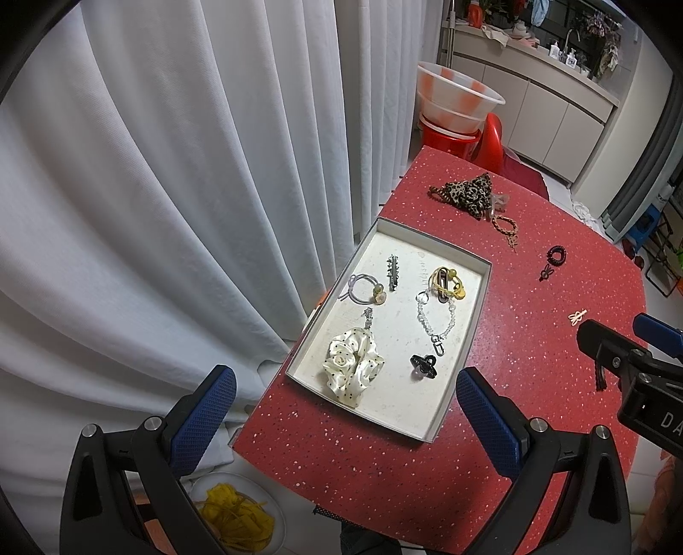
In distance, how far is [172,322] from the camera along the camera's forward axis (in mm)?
410

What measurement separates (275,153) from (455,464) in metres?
0.532

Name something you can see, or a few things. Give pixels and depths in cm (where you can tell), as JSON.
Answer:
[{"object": "cream polka-dot scrunchie", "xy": [352, 362], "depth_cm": 32.9}, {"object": "clear bead chain", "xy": [436, 320]}, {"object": "yellow hair tie", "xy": [446, 280]}, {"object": "silver barrette", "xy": [392, 272], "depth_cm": 40.2}]

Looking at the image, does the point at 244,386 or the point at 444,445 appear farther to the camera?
the point at 244,386

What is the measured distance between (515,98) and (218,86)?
1714 millimetres

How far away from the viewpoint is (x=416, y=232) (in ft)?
1.356

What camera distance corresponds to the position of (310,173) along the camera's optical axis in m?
0.494

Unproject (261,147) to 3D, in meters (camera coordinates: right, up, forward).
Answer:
(-0.128, 0.226, 0.353)

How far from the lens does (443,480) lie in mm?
271

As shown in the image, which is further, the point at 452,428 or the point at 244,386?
the point at 244,386

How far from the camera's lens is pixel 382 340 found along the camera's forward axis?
36.4cm

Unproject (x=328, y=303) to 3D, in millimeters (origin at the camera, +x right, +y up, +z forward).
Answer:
(-21, -16, 371)

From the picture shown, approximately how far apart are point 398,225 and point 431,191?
144 mm

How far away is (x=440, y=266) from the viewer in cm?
41.2

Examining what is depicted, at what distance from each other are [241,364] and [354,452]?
0.550 metres

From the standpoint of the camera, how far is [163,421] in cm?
6.6

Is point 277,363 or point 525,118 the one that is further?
point 525,118

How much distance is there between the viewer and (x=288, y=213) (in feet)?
1.624
